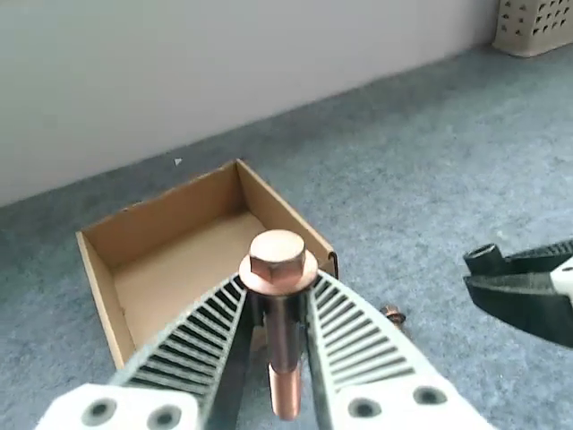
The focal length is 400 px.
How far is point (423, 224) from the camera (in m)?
0.357
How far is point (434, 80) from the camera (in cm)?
55.2
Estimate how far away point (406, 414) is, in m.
0.071
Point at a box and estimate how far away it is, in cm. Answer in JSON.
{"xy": [156, 254], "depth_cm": 36.7}
